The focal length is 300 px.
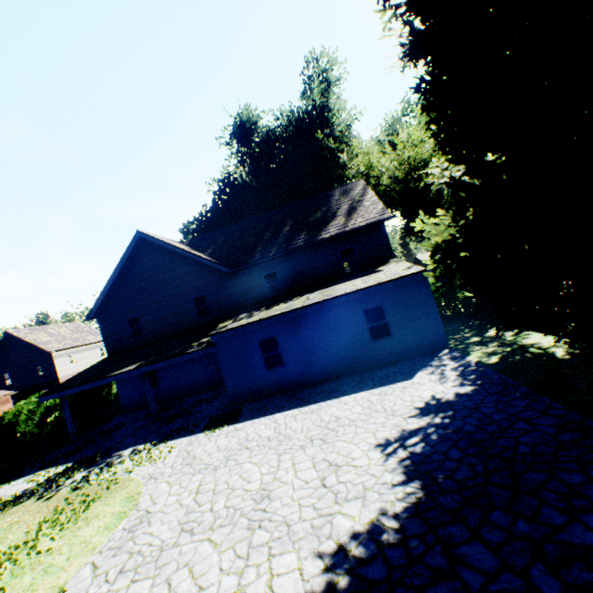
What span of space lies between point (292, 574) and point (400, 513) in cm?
185

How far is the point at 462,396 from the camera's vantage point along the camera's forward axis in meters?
7.93

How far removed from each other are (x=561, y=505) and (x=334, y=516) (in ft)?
10.7

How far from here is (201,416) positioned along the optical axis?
44.4 ft

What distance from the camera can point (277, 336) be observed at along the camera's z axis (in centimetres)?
1373

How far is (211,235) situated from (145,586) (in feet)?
72.3

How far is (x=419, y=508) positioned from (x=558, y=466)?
2288 millimetres

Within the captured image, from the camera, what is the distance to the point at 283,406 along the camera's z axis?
11508 mm

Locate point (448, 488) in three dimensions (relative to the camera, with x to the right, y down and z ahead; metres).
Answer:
(2.53, 3.19, 4.91)

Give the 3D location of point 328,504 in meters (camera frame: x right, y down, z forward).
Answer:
(0.58, 3.79, 5.41)

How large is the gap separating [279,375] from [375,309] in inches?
211

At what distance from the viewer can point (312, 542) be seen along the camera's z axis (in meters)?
4.67

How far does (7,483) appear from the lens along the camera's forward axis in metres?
12.4

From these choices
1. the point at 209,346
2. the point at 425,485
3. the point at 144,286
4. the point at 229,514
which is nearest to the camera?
the point at 425,485

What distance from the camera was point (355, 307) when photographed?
43.4 feet

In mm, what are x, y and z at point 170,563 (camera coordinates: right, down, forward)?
(-2194, 4638, 5145)

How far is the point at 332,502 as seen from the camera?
543 centimetres

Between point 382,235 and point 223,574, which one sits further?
point 382,235

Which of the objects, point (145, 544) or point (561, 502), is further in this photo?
point (145, 544)

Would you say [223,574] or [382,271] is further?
[382,271]

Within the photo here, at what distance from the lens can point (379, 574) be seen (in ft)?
12.6

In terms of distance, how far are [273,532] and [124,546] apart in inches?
132

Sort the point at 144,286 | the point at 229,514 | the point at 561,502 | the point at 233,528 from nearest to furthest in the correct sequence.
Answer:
the point at 561,502 → the point at 233,528 → the point at 229,514 → the point at 144,286
